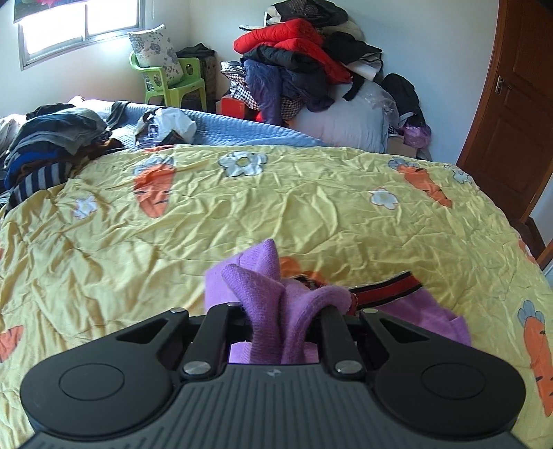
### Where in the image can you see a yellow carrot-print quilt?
(242, 214)

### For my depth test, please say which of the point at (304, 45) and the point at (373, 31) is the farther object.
The point at (373, 31)

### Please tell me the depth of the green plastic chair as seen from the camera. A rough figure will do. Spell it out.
One hundred sixty-seven centimetres

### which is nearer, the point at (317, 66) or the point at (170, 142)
The point at (170, 142)

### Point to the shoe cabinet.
Not found

